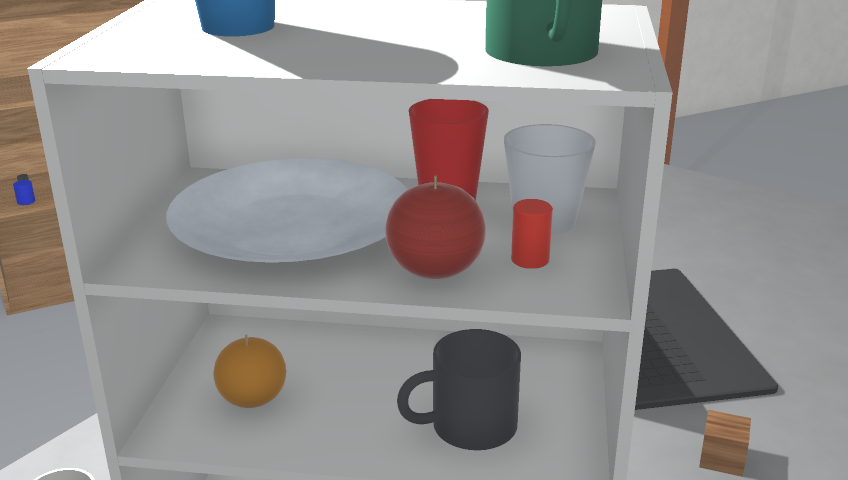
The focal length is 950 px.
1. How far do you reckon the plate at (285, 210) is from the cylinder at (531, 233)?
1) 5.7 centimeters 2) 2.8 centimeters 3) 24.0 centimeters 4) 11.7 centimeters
3
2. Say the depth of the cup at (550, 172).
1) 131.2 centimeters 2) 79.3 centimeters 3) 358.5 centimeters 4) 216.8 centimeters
2
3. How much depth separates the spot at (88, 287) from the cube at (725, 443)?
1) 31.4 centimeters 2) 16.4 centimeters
1
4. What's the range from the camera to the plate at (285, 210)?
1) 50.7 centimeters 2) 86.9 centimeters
2
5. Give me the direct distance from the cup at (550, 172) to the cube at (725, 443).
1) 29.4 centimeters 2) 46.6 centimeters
2
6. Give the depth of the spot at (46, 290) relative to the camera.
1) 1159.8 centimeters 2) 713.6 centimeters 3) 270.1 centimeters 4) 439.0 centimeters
3
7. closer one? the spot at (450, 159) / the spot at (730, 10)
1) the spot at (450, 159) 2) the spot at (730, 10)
1
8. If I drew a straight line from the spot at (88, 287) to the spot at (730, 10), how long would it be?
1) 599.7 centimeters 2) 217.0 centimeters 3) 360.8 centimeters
3
